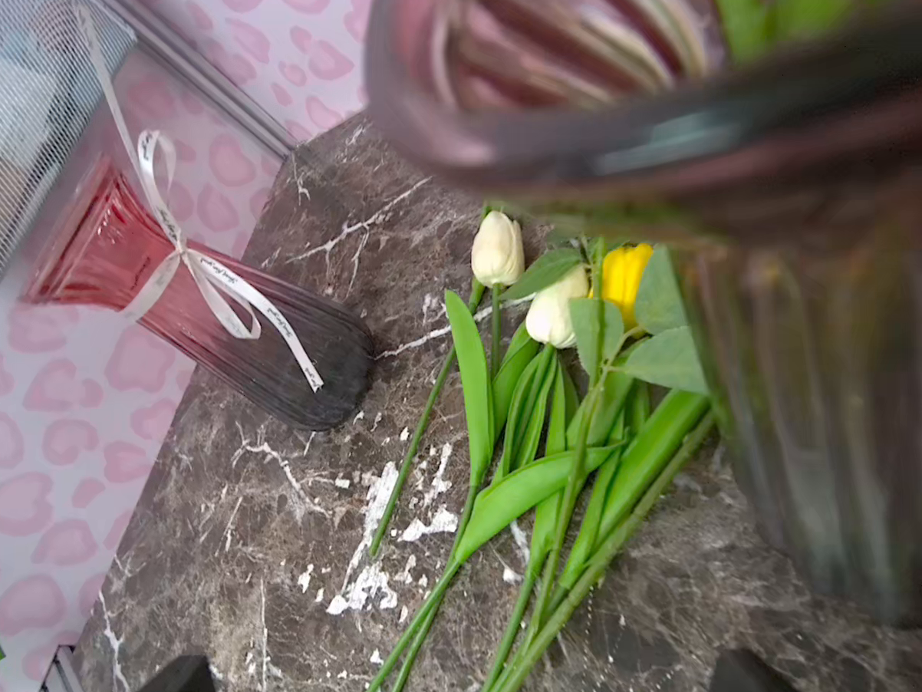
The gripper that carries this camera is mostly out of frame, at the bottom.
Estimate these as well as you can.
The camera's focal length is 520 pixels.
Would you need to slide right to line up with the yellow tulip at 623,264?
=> yes
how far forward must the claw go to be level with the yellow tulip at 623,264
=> approx. 19.6 cm
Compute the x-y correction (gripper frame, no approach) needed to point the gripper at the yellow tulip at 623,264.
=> 8.4 cm right; 2.6 cm up
